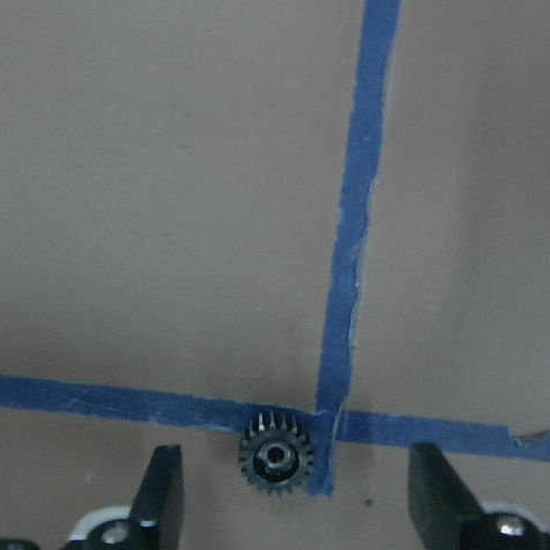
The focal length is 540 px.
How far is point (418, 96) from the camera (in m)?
0.149
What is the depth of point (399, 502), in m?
0.168
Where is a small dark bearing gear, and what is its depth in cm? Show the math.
Position in the image: (276, 455)
Opposite edges: (275, 413), (275, 492)
Apparent size = 492 - 413 = 79 px
Actual size ≈ 2.2 cm
Distance = focal length * actual size / apparent size = 540 * 2.2 / 79 = 15.0 cm
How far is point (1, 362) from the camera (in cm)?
16.1
